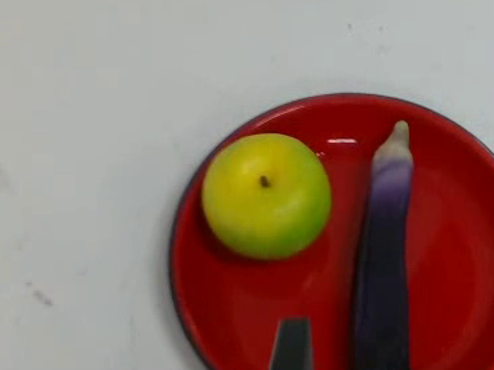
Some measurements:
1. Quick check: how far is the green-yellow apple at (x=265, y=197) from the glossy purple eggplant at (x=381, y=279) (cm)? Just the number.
9
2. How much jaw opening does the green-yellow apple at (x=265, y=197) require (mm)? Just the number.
82
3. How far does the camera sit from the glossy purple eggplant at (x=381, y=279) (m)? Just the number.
0.51
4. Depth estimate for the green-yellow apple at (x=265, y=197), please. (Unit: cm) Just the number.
50
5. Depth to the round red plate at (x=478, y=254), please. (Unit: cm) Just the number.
56
